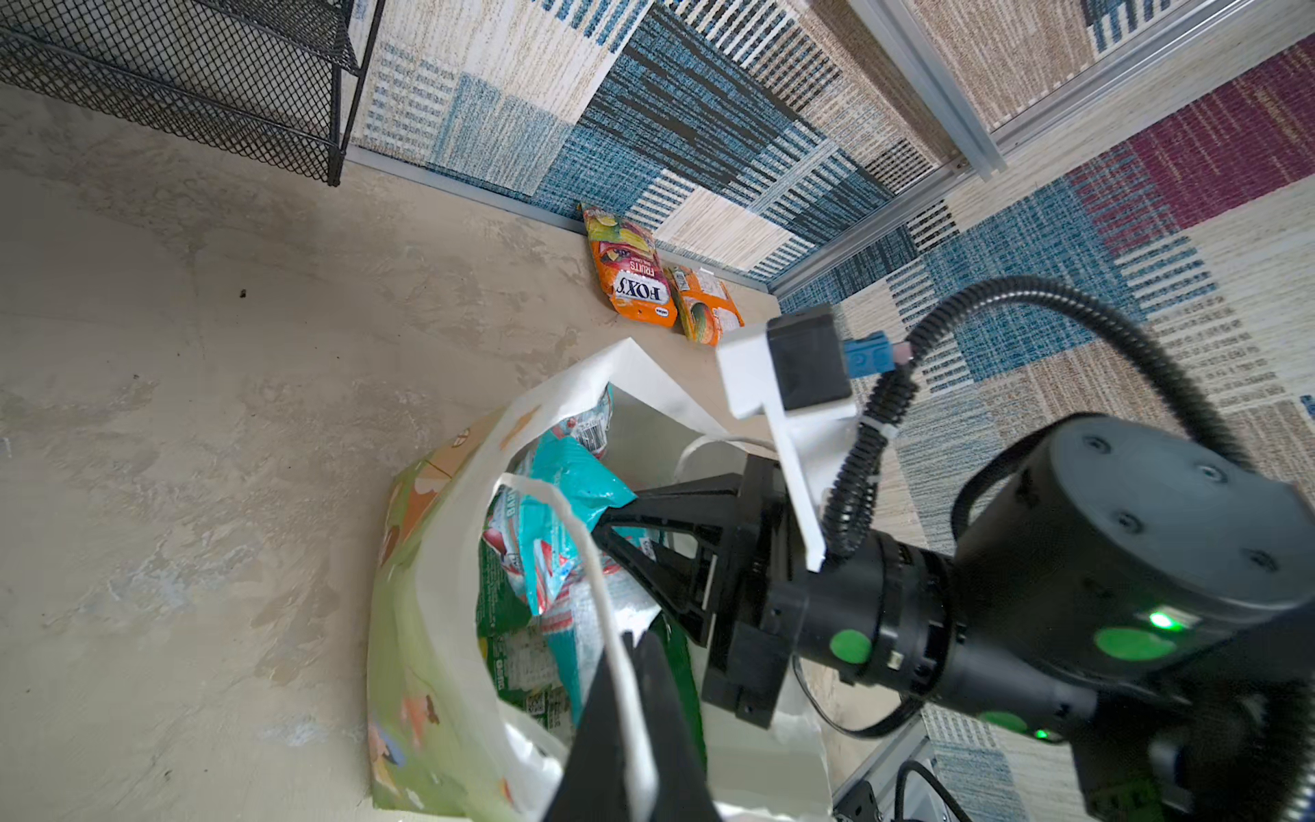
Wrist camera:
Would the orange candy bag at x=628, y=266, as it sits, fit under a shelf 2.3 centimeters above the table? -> no
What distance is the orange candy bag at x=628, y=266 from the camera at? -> Roughly 61.0 centimeters.
